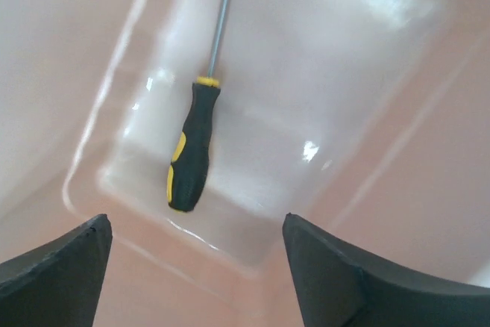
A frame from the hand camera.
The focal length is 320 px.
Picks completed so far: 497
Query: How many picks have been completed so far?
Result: So far, 497 picks have been completed.
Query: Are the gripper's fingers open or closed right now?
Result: Open
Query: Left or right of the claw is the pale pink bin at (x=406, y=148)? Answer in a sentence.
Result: From the hand's current position, the pale pink bin at (x=406, y=148) is to the right.
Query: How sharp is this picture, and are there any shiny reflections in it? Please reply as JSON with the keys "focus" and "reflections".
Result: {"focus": "soft and somewhat blurry", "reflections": true}
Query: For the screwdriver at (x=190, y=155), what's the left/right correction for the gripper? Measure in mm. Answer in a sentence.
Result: Lining my fingers up with the screwdriver at (x=190, y=155) takes a sideways move of 7 mm to the left.
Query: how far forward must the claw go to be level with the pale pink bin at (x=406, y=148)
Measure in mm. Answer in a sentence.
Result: For the fingertips to be even with the pale pink bin at (x=406, y=148), the arm must advance 53 mm.
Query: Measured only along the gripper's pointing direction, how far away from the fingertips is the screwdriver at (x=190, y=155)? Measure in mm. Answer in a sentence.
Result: The fingertips would come level with the screwdriver at (x=190, y=155) after a forward move of 96 mm.
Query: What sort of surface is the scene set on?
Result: It is the smooth, glossy bottom of a pale pinkish container with raised sides.
